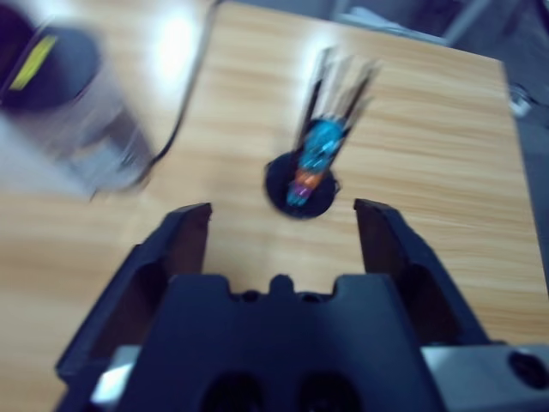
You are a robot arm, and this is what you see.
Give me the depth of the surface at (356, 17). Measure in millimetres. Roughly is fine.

~1564 millimeters.

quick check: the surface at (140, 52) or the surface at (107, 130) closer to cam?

The surface at (107, 130).

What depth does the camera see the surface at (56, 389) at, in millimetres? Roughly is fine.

~277 millimeters.

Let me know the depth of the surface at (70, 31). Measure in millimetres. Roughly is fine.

~221 millimeters.

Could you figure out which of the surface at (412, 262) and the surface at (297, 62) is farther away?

The surface at (297, 62).

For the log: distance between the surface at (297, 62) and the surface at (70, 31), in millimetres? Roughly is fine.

~341 millimeters.

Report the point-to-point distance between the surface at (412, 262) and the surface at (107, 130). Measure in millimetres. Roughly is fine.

~290 millimeters.

